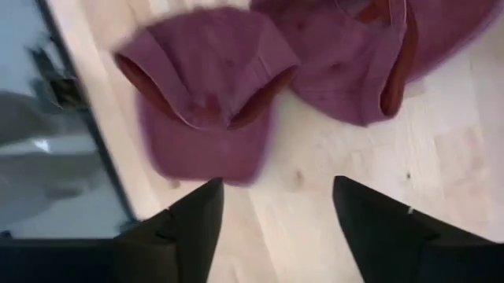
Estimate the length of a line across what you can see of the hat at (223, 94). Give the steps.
True size ≈ 19.6 cm
Edges: (141, 124), (294, 69)
Size in pixels = sqrt((294 - 141)^2 + (124 - 69)^2) = 163 px
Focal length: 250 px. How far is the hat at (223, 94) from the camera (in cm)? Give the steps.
Depth = focal length * true size / size in pixels = 250 * 19.6 / 163 = 30.1 cm
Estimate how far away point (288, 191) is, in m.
0.35
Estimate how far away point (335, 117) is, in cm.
30.8
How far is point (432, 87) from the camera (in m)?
0.29
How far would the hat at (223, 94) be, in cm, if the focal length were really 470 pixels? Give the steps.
Depth = focal length * true size / size in pixels = 470 * 19.6 / 163 = 56.5 cm
